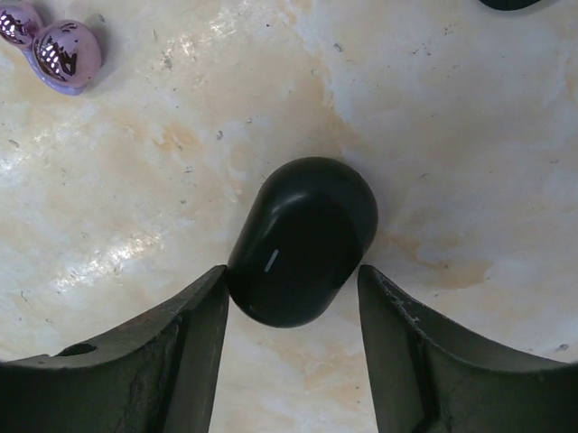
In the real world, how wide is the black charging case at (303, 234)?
3.9 centimeters
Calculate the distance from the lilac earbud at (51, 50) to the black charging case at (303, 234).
8.8 centimeters
